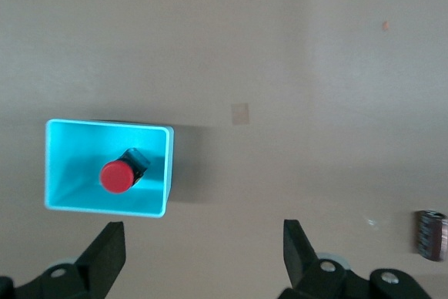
The jaws are nearer to one of the cyan box at (80, 146) and the red button at (116, 173), namely the red button.
